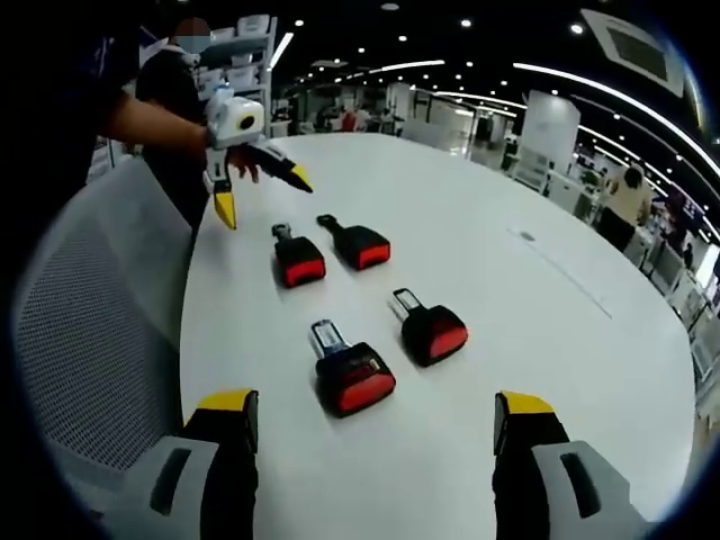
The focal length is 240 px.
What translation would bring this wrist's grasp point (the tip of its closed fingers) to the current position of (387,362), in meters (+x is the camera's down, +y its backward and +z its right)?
(0.013, -0.077, 0.015)

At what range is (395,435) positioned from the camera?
0.152 meters

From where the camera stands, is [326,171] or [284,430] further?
[326,171]

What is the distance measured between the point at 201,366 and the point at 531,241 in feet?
1.945

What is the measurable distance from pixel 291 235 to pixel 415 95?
611.7 centimetres

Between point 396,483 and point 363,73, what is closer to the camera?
point 396,483

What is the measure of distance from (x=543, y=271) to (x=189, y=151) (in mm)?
615

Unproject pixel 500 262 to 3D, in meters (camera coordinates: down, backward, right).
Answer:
(-0.026, -0.341, 0.215)

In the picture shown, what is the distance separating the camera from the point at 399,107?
460.0 centimetres

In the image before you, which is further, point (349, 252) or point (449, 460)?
point (349, 252)

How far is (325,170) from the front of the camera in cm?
64.7

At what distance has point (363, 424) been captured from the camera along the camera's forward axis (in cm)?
15.8

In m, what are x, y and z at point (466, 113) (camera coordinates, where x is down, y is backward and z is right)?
(-3.973, -4.332, 2.391)

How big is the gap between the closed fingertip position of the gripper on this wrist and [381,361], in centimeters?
4.7

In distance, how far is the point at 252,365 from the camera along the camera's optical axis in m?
0.186

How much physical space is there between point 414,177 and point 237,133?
0.530m

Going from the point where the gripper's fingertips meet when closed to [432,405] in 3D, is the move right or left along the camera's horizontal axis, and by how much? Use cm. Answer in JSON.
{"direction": "right", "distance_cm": 5.1}

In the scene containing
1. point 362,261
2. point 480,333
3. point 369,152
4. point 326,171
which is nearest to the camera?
point 480,333

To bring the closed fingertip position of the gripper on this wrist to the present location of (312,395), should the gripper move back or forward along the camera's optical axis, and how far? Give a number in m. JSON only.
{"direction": "forward", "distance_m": 0.048}

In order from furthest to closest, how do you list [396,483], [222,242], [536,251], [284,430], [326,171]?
[326,171], [536,251], [222,242], [284,430], [396,483]

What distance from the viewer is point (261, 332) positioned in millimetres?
214

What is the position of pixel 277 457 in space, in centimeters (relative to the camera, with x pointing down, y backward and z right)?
(13.0, -12.9, -6.5)

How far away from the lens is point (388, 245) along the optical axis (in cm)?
29.8

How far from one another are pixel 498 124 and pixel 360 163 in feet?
18.304

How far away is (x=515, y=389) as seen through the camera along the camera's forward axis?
0.180 m

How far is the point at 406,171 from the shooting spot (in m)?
0.698

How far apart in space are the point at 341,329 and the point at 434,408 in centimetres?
11.5
